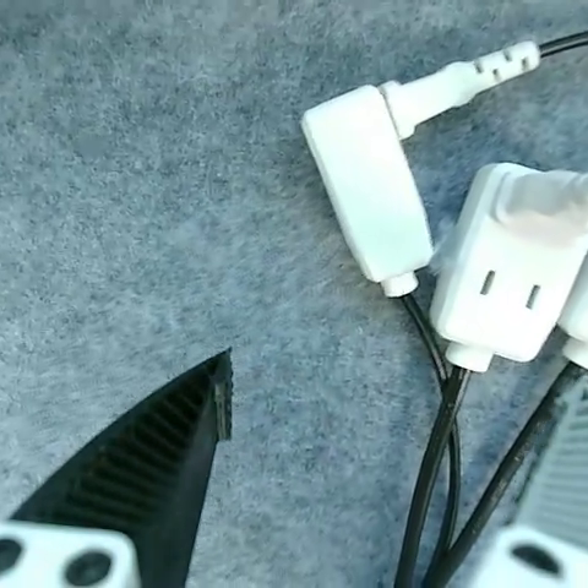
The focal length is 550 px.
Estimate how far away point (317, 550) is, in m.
0.208
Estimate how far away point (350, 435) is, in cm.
19.7
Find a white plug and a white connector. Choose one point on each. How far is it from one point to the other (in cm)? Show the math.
White plug: pixel (527, 226), depth ~ 14.3 cm
White connector: pixel (355, 131), depth ~ 15.1 cm
Gap in the image plane ~ 5.0 cm
Depth gap = 15.1 - 14.3 = 0.8 cm
Straight-line distance = sqrt(gap in the image plane**2 + depth gap**2) = sqrt(5.0**2 + 0.8**2) = 5.1 cm
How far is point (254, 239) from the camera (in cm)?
19.2
